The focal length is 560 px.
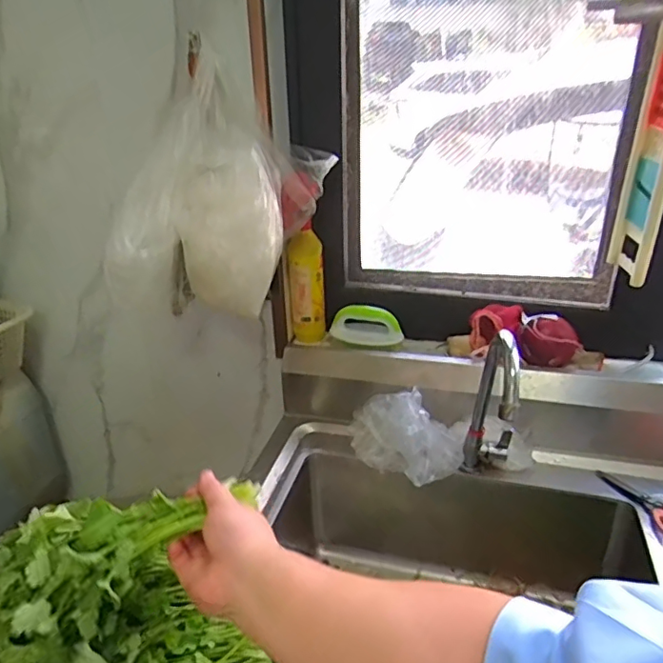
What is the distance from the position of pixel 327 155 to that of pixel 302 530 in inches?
24.79

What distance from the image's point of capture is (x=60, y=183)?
1.006 metres

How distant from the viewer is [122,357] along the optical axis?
1072mm

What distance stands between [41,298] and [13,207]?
0.589ft

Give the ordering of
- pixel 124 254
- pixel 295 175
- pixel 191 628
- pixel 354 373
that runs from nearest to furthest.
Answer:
pixel 191 628, pixel 124 254, pixel 295 175, pixel 354 373

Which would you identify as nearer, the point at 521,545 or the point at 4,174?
the point at 521,545

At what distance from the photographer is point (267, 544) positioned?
40.9 centimetres

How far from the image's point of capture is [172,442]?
1148 mm

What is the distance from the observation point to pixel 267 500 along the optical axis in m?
0.824

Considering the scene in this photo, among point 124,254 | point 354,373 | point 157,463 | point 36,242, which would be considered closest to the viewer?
point 124,254

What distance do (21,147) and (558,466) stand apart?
1048 mm

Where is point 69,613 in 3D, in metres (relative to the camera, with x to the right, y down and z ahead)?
(-0.196, 0.211, 0.417)

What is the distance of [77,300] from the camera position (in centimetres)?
110.4

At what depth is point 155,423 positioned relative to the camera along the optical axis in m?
1.140

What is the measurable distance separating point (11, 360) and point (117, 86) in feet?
1.891

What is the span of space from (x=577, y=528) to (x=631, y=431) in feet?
0.553

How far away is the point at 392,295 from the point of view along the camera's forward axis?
3.308ft

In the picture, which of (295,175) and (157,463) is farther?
(157,463)

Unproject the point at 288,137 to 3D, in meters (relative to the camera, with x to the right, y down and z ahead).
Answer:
(-0.071, -0.319, 0.920)

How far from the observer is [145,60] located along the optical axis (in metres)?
0.857

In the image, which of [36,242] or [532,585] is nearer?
[532,585]

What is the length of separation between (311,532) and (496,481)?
12.92 inches

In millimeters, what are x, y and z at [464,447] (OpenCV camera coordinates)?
(200, 174, 840)
